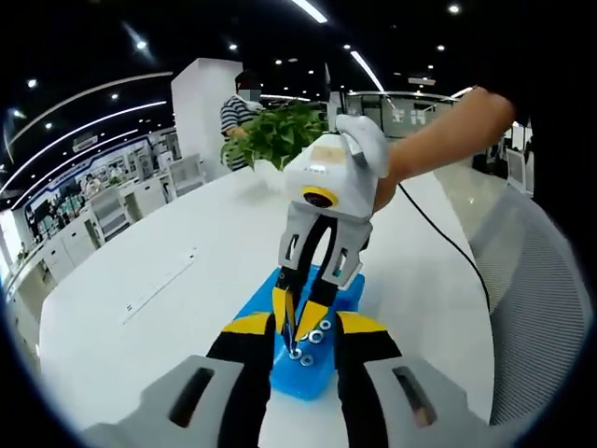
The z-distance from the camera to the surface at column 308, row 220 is 19.3 centimetres.
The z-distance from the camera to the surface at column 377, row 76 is 391.8 centimetres.
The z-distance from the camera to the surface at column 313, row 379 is 16.8 centimetres.
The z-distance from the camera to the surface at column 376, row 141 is 12.2 centimetres.
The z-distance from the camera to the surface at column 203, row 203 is 74.5 centimetres.
